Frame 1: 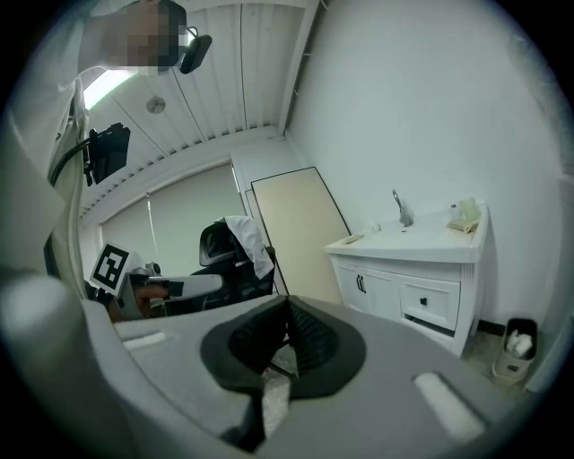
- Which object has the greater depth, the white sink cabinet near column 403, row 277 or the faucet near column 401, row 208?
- The faucet.
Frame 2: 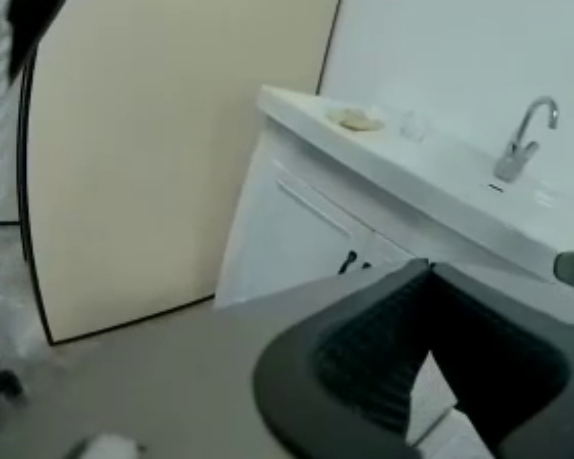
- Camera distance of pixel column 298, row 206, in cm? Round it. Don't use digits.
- Sixty-eight centimetres.
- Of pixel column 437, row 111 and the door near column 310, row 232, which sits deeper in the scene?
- Pixel column 437, row 111.
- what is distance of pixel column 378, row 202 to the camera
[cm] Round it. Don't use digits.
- Fifty-four centimetres.
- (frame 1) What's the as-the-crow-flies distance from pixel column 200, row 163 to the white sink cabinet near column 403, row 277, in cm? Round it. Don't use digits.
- Two hundred eighty-three centimetres.
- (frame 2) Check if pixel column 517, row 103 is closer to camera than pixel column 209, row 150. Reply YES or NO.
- YES.
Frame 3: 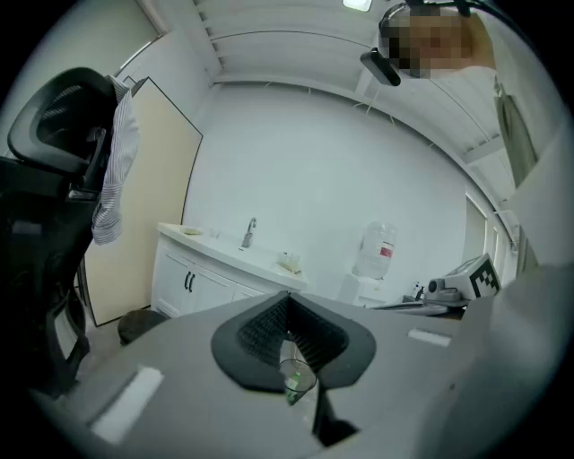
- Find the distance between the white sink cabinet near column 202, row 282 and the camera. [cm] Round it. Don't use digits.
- Sixty-nine centimetres.
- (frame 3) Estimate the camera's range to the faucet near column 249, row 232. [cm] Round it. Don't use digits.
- One hundred eight centimetres.
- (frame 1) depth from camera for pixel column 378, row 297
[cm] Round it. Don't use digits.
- Sixty-five centimetres.
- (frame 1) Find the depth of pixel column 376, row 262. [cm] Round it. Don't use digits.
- Sixty-two centimetres.
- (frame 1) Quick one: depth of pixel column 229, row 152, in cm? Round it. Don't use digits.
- Two hundred seven centimetres.
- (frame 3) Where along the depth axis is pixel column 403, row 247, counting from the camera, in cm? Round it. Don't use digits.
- One hundred nine centimetres.
